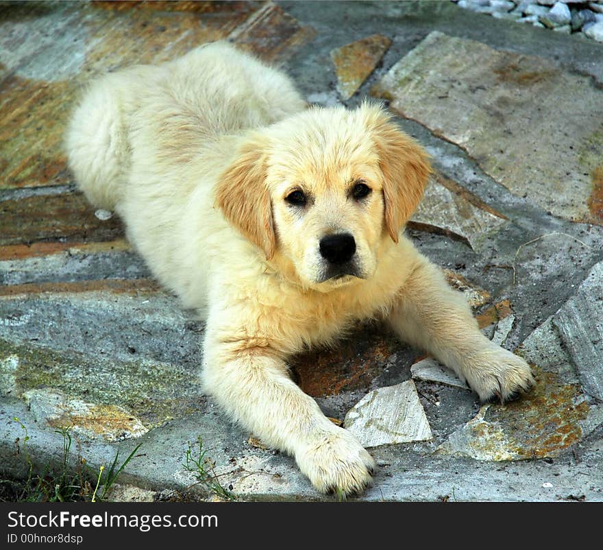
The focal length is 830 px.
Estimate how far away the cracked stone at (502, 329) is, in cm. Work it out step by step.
Edges: (512, 313), (496, 343)
Actual size ≈ 16.7 cm
Apparent size = √((512 - 496)² + (343 - 313)²) = 34 px
Distance = focal length × actual size / apparent size = 830 × 16.7 / 34 = 407.7 cm
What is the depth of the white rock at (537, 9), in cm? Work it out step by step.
Edges: (523, 8), (548, 11)
Actual size ≈ 19.0 cm
Apparent size = √((548 - 523)² + (11 - 8)²) = 25 px
Distance = focal length × actual size / apparent size = 830 × 19.0 / 25 = 630.8 cm
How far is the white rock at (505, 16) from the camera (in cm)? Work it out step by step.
Edges: (491, 13), (519, 17)
Actual size ≈ 21.6 cm
Apparent size = √((519 - 491)² + (17 - 13)²) = 28 px
Distance = focal length × actual size / apparent size = 830 × 21.6 / 28 = 640.3 cm
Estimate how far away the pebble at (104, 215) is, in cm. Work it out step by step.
Edges: (94, 213), (113, 216)
Actual size ≈ 12.8 cm
Apparent size = √((113 - 94)² + (216 - 213)²) = 19 px
Distance = focal length × actual size / apparent size = 830 × 12.8 / 19 = 559.2 cm
